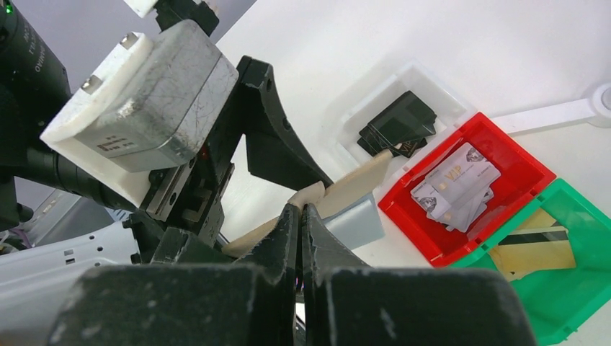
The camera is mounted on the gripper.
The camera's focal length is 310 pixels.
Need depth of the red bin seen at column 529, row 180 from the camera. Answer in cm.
I'd say 40.0 centimetres.
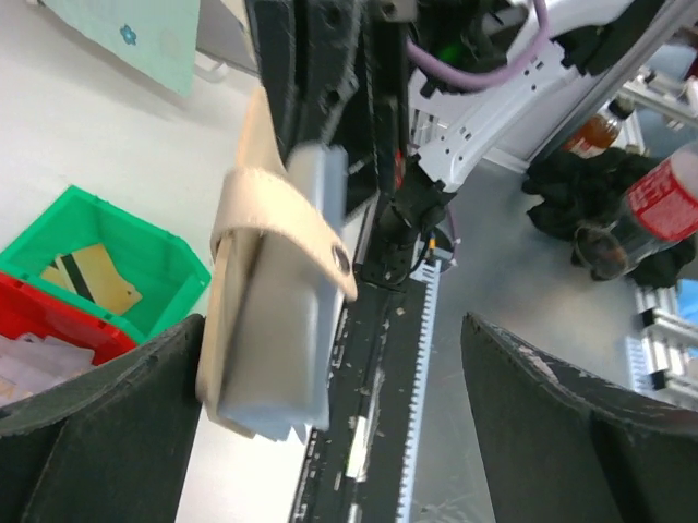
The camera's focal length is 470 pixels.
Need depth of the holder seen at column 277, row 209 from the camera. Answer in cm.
I'd say 13.1 centimetres.
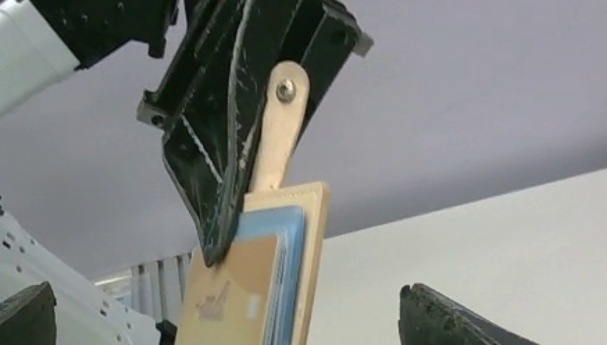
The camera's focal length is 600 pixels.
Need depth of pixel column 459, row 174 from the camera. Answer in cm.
I'd say 93.7 centimetres.
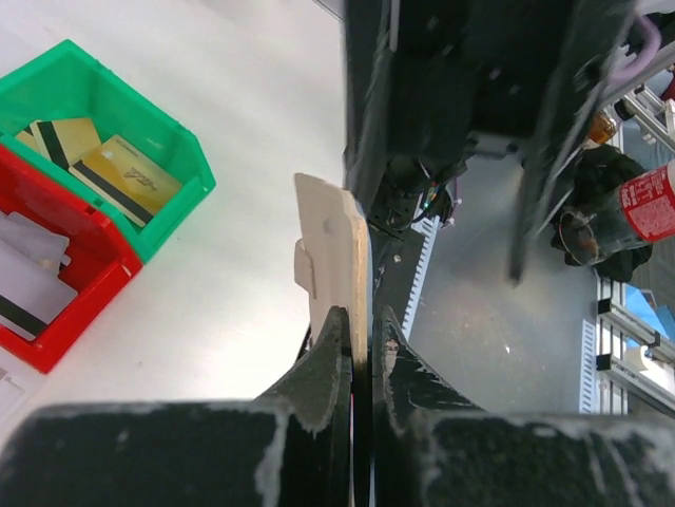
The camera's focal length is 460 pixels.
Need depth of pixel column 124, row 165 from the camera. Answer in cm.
I'd say 49.0 centimetres.
